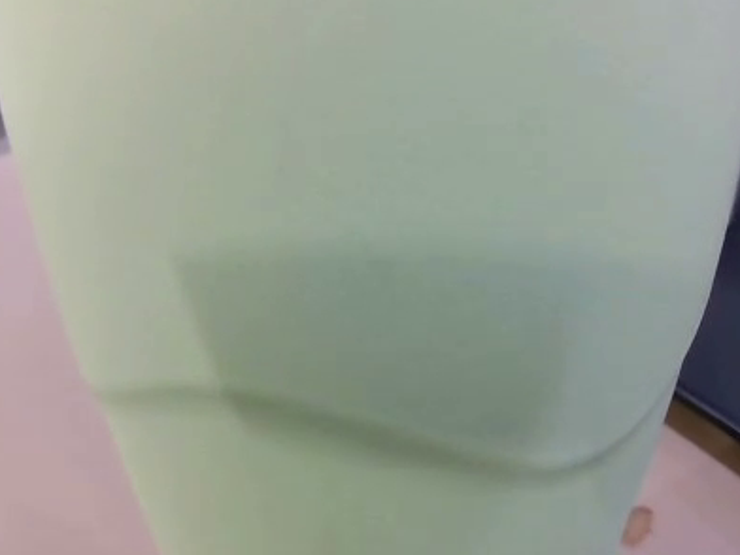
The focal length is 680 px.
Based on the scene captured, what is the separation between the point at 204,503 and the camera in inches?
2.92

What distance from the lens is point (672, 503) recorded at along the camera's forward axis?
0.201 m

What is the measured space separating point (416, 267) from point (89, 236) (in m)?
0.031

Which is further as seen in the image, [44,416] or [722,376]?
[44,416]

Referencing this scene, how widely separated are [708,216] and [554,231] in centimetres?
2.1

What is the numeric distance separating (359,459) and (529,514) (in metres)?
0.022

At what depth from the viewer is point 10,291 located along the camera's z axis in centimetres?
35.4

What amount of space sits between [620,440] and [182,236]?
52mm

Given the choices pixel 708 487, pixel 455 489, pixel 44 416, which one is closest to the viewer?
pixel 455 489

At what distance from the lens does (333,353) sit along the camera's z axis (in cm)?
6.1

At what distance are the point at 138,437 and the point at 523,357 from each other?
0.043 meters

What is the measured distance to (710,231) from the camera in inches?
2.63

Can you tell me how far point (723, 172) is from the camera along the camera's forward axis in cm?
6.4

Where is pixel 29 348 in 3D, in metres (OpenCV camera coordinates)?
(-0.166, 0.034, 0.308)

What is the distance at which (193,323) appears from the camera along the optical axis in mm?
62

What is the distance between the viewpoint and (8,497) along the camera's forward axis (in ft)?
0.745

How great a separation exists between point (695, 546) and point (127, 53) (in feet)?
0.677

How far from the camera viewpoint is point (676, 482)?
208 millimetres

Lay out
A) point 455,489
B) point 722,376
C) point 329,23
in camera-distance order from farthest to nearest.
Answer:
1. point 722,376
2. point 455,489
3. point 329,23

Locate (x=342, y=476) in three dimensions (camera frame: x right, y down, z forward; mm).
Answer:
(-3, 20, 67)

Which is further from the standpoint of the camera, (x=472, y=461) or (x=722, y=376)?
(x=722, y=376)

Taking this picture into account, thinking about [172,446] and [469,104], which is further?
[172,446]

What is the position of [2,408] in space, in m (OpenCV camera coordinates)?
(-0.162, 0.057, 0.271)
